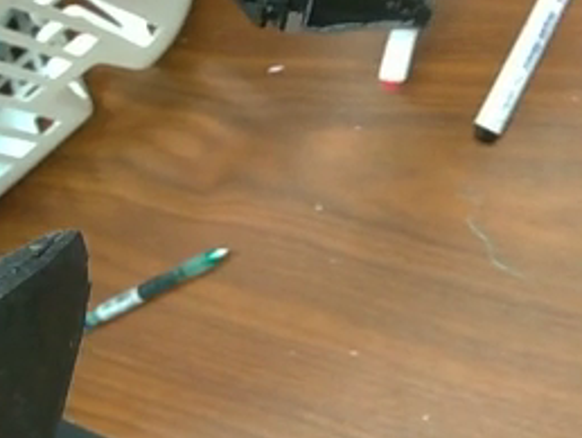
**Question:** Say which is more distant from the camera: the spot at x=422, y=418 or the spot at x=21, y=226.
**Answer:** The spot at x=21, y=226

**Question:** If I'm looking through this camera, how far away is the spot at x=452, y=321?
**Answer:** 427 millimetres

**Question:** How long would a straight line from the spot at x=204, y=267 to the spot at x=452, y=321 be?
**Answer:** 149 millimetres

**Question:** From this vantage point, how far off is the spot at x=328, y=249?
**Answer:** 470 millimetres

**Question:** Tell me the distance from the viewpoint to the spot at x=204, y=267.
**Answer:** 505 millimetres

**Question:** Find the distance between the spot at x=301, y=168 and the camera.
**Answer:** 487 millimetres

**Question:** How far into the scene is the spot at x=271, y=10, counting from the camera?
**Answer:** 354 millimetres

